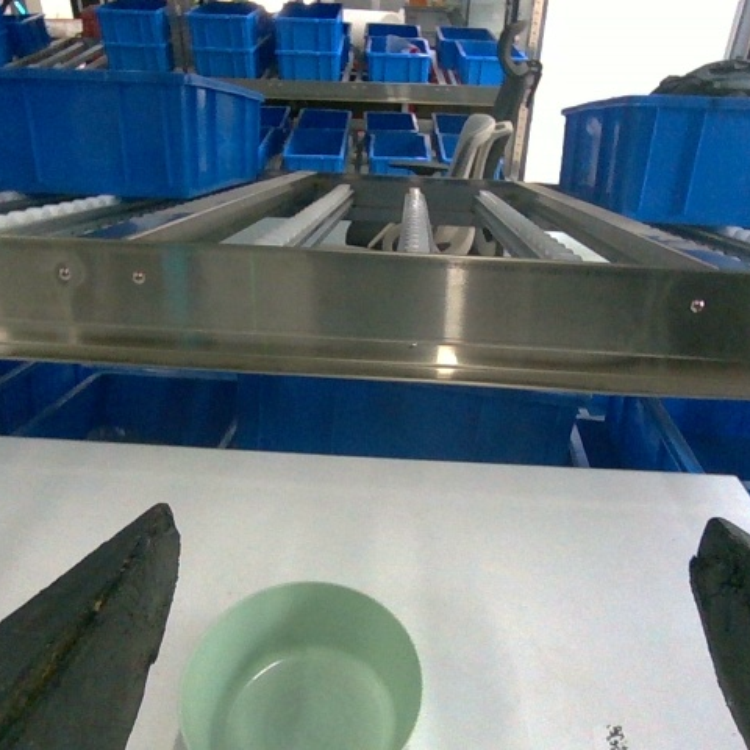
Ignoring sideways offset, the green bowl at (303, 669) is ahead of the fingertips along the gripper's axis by 15.8 cm.
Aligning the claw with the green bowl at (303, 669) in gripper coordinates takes 5.6 cm to the left and 25.3 cm down.
